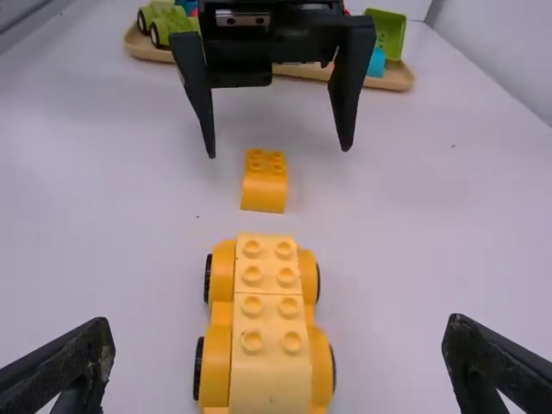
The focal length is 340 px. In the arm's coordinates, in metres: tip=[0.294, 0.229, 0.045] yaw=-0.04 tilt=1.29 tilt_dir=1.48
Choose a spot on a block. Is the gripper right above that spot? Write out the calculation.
Block: pixel (265, 177)
Going straight down, the gripper lands at: (258, 396)
Error right in the image ≈ 0.000 m
Error up in the image ≈ 0.149 m
Image right, in the arm's axes = (cos(yaw), sin(yaw)) = (cos(-0.04), sin(-0.04)) = (0.999, -0.040)
Image up, in the arm's axes = (-sin(yaw), cos(yaw)) = (0.040, 0.999)
Move = error right × image right + error up × image up = 0.000 × (0.999, -0.040) + 0.149 × (0.040, 0.999) = (0.006, 0.149) m
New position = tip + move = (0.294, 0.229) + (0.006, 0.149) = (0.300, 0.378) m
Distance to move = √(0.006² + 0.149²) = 0.149 m
Lined up (within 0.02 m)? 0.149 ≥ 0.02, so no
